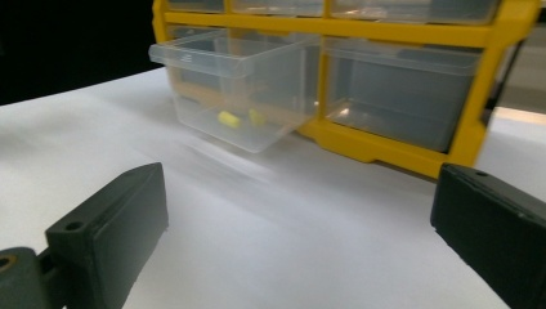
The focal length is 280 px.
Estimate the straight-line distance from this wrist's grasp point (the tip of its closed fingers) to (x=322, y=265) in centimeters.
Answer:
8.5

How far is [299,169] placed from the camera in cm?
25.5

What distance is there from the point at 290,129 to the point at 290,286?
143 mm

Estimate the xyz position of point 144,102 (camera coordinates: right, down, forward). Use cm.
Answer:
(-18.9, -7.6, 41.3)

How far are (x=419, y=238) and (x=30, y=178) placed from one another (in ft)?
1.067

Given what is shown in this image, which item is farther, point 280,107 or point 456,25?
point 280,107

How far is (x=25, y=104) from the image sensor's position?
1.373ft

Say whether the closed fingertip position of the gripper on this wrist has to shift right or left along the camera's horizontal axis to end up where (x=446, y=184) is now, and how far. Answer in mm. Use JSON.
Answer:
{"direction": "right", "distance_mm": 43}

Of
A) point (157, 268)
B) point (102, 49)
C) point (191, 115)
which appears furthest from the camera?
point (102, 49)

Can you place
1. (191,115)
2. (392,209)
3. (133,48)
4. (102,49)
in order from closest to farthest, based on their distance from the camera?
1. (392,209)
2. (191,115)
3. (102,49)
4. (133,48)

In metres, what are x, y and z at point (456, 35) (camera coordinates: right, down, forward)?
(0.119, -0.077, 0.179)

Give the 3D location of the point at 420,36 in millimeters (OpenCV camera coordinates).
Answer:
(103, -82, 194)

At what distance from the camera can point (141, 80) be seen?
20.30 inches

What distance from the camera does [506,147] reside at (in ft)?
0.887

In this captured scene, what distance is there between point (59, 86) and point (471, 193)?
799 millimetres

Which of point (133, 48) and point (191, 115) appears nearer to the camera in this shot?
point (191, 115)

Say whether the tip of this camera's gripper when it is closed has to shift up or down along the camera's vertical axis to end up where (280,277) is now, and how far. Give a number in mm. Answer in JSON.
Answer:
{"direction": "down", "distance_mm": 65}

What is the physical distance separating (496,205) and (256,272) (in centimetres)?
13.0

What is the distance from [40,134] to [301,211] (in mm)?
326

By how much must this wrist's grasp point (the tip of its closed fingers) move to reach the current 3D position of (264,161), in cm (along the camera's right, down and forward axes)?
(-1.6, 0.1, 15.5)

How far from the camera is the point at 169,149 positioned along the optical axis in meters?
0.290

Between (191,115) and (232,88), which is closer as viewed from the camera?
(232,88)

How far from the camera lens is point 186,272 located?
16.7 centimetres

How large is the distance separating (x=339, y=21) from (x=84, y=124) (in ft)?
1.071

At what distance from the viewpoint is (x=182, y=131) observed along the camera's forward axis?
1.072 feet

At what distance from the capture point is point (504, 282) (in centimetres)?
6.7

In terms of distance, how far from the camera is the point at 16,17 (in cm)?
55.2
